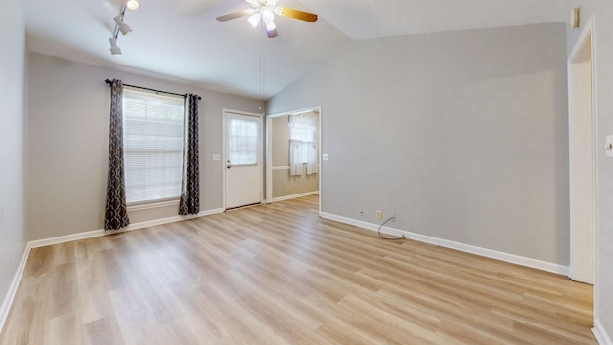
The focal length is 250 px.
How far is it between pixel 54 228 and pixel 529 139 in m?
5.82

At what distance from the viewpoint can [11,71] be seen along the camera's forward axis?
2104 mm

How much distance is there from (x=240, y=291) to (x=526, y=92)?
11.3 feet

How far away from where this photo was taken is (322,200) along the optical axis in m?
4.63

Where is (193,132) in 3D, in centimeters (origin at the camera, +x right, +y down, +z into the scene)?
(-204, -72, 444)

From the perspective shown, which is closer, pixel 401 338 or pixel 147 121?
pixel 401 338

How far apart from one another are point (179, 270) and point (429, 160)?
3.24 meters

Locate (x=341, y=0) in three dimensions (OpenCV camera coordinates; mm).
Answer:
(412, -2012, 2889)

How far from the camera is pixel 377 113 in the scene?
3.77m

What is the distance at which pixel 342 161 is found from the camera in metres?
4.28

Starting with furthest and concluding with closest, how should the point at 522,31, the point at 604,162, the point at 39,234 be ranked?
the point at 39,234
the point at 522,31
the point at 604,162

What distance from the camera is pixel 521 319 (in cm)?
176

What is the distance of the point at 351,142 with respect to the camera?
4131 millimetres

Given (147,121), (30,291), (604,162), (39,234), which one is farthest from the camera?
(147,121)

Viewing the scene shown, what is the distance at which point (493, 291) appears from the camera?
212cm

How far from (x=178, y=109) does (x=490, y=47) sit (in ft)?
15.3

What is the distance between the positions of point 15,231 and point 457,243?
15.3ft

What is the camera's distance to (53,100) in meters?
3.23

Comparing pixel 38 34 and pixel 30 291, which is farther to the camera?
pixel 38 34

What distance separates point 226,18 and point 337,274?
9.38ft

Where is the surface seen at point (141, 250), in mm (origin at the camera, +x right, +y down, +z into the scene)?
(-2052, 972, 3053)

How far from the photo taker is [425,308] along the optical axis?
6.18 feet

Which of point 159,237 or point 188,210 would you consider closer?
point 159,237
